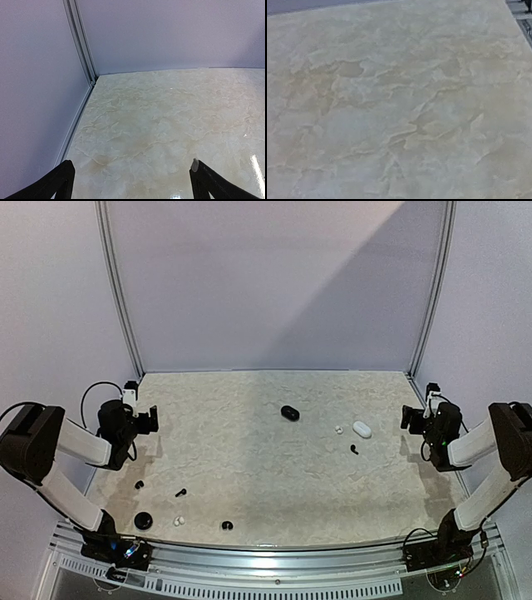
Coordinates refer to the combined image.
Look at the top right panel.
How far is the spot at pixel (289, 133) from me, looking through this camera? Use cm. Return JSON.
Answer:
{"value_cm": 28.0}
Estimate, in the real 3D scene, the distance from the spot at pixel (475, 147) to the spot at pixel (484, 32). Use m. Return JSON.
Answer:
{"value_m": 0.152}
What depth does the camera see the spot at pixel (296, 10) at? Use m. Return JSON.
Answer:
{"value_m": 0.455}
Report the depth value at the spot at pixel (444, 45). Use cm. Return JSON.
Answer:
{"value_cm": 34.4}
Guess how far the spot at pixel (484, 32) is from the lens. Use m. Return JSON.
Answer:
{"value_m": 0.353}
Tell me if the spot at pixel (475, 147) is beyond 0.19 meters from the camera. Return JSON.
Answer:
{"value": true}
